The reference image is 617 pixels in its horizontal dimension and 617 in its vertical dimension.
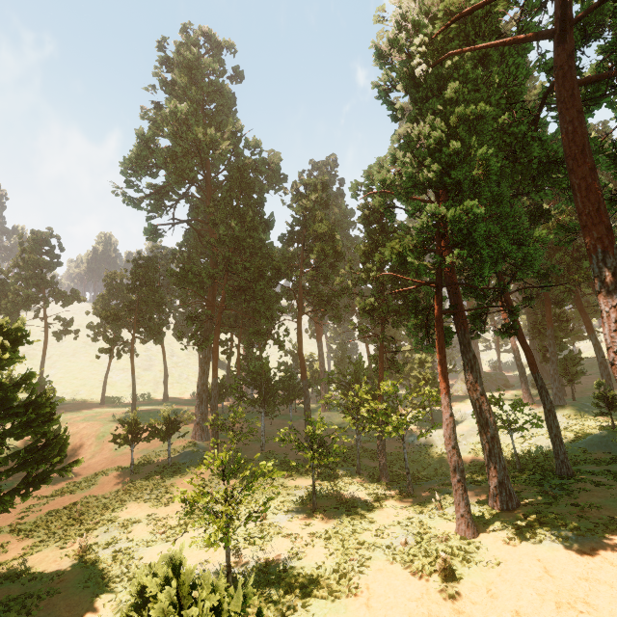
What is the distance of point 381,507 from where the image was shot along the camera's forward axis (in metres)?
18.4

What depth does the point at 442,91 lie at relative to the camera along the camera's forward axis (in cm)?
1694

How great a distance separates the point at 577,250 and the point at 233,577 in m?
40.1

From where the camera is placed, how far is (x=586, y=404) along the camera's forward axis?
104 ft

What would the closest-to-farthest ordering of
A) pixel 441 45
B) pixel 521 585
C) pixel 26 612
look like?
pixel 521 585 → pixel 26 612 → pixel 441 45

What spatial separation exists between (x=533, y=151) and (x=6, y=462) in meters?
27.6

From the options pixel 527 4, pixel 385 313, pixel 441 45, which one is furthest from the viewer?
pixel 385 313

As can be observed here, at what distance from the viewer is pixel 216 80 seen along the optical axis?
4191 centimetres

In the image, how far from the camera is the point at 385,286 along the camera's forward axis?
26.0 m

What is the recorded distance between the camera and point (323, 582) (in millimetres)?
11938

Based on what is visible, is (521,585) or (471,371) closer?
(521,585)

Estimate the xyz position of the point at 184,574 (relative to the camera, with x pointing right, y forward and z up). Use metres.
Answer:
(-1.49, 3.72, -3.20)

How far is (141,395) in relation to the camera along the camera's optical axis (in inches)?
2395

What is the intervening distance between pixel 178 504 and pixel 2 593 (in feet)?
28.1

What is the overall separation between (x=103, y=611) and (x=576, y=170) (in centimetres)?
2453

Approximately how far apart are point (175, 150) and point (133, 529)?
36.2 m

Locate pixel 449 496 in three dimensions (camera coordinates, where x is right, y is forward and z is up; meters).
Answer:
(8.56, 18.70, -11.37)

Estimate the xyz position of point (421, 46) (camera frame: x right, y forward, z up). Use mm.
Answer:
(6007, 16359, 13880)

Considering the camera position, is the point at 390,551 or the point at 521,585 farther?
the point at 390,551

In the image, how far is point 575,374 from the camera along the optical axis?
33500 millimetres

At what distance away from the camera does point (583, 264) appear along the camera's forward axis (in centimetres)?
2986

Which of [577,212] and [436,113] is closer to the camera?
[577,212]

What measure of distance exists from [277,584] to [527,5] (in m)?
28.2
